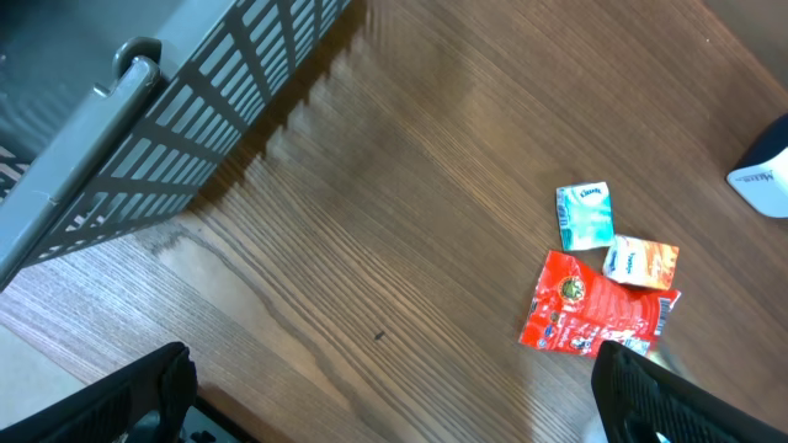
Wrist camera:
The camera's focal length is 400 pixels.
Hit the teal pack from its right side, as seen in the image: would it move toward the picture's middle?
yes
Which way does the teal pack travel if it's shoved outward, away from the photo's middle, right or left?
right
